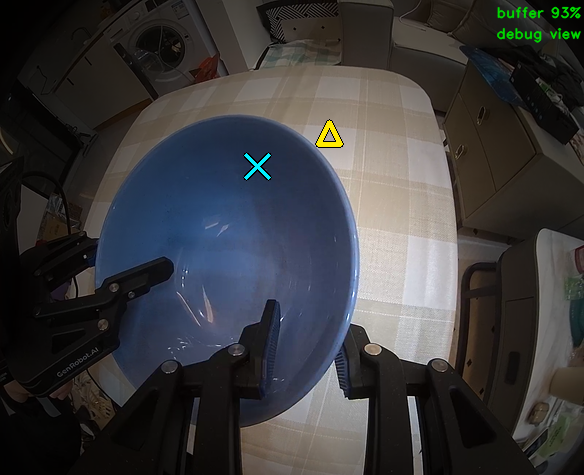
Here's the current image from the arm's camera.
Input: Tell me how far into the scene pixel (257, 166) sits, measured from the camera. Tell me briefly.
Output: Maybe 5.5 inches.
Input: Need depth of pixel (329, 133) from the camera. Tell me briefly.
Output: I'd say 11.1 inches.
